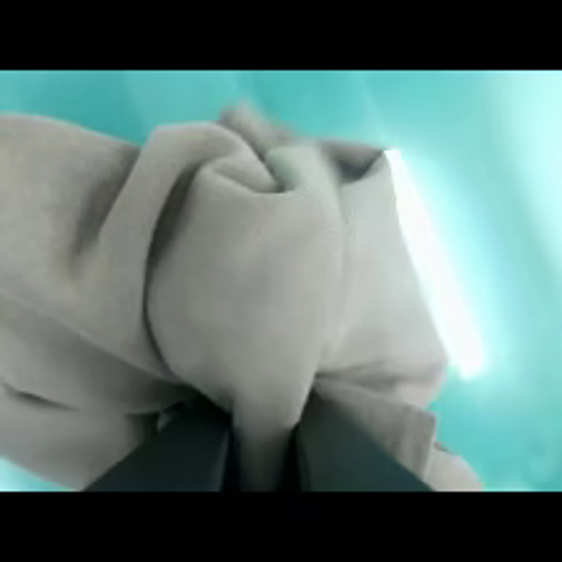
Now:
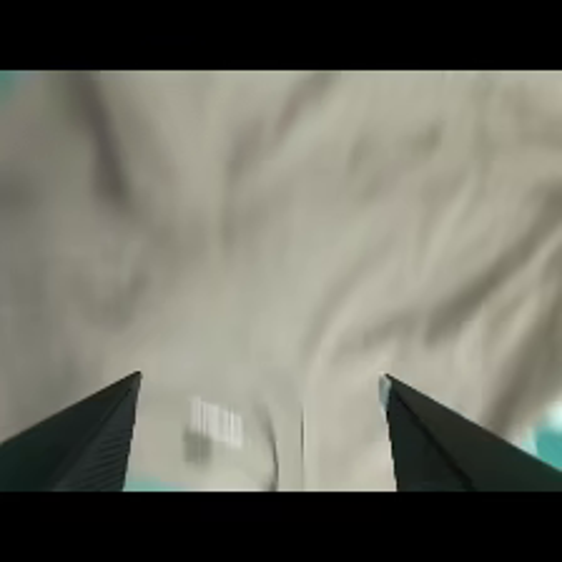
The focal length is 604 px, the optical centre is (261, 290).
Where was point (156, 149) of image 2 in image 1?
out of view
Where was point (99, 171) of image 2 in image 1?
out of view
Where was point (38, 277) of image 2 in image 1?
out of view
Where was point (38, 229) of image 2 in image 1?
out of view
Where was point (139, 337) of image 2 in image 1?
out of view
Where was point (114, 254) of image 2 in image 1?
out of view
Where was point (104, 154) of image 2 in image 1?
out of view
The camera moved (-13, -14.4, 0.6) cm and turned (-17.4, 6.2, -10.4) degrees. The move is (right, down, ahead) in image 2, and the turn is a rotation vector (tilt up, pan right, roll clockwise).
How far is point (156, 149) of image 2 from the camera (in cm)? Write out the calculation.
Same point in image 1: out of view, so can't triangulate
Estimated depth ~ 30.8 cm
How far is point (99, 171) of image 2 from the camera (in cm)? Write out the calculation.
Same point in image 1: out of view, so can't triangulate
Estimated depth ~ 29.8 cm
